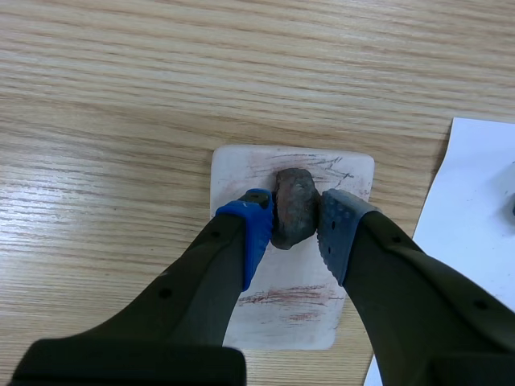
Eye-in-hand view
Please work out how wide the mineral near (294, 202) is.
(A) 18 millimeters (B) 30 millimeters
A
